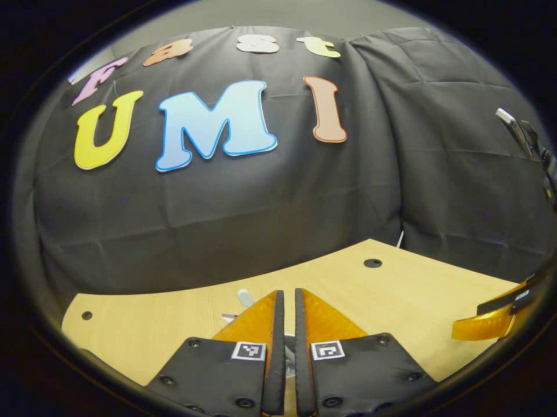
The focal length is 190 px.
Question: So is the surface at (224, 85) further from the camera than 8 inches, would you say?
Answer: Yes

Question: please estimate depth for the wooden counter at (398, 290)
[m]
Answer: 0.314 meters

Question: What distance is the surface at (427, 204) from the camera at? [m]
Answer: 0.531 meters

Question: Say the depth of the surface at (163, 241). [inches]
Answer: 19.1 inches

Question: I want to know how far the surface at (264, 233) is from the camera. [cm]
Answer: 57.1 centimeters

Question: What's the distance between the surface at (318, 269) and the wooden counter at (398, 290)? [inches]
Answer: 9.6 inches

